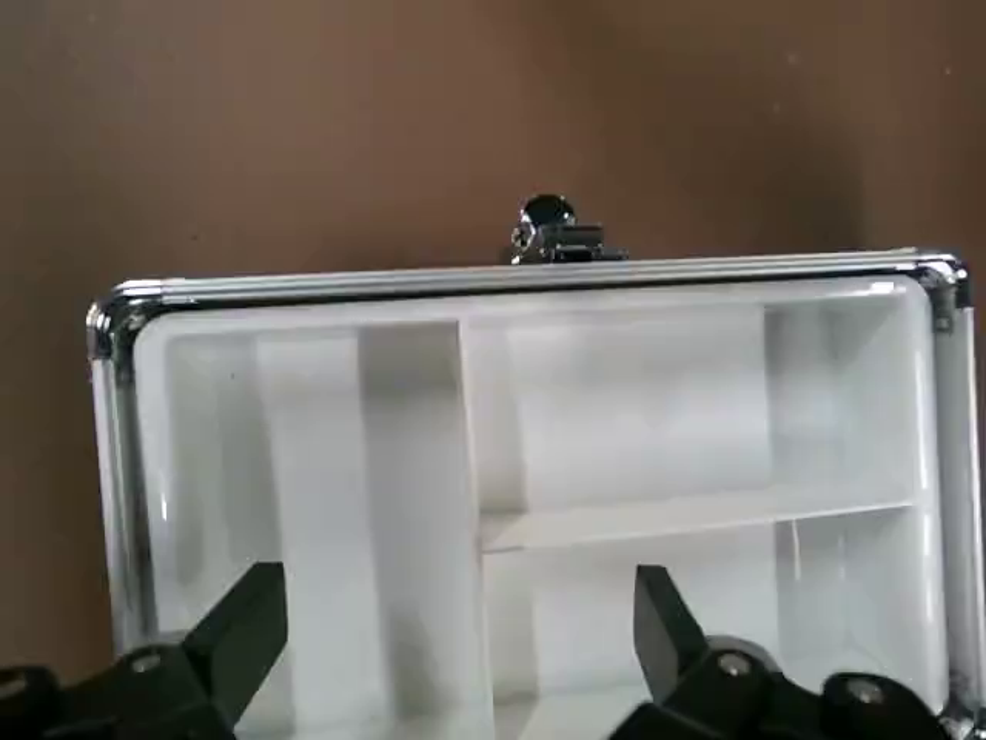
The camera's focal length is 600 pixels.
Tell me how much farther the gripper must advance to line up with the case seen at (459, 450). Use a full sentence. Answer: In the gripper's forward direction, the gap from the tips to the case measures 47 mm.
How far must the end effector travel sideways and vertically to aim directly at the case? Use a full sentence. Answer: The end effector points straight at the case after shifting 4 mm left and 21 mm up.
